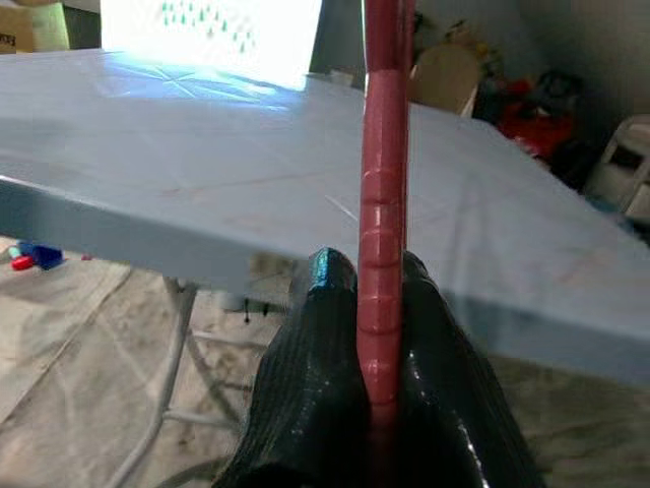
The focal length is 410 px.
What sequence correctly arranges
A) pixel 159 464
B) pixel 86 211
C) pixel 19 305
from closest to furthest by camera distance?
pixel 86 211 < pixel 159 464 < pixel 19 305

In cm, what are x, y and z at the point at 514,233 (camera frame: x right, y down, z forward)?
(17.1, -0.5, 37.1)

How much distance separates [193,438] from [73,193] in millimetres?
773

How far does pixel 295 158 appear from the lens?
409 mm

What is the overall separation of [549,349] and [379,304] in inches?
10.55

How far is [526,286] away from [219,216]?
21.8 cm

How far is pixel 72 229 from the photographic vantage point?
0.866ft

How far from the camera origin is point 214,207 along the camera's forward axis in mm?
284

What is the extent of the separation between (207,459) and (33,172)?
2.497ft

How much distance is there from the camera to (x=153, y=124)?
40.0cm

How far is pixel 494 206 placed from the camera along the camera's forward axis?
0.422m

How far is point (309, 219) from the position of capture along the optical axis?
30.0cm

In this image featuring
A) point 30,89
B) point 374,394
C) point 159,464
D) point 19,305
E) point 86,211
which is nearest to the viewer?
point 374,394

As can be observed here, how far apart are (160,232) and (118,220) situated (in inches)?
1.08

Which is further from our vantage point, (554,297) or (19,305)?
(19,305)

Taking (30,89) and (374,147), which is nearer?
(374,147)

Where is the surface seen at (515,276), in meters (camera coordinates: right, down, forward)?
(0.138, 0.027, 0.298)

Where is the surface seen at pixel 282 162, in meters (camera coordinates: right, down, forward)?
(-0.040, -0.073, 0.393)

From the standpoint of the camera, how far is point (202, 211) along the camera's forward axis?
275 millimetres

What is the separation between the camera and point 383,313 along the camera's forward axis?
62mm

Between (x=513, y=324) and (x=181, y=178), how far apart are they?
257 mm

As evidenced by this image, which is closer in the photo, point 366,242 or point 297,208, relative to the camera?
point 366,242

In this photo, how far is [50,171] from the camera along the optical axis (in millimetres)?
273
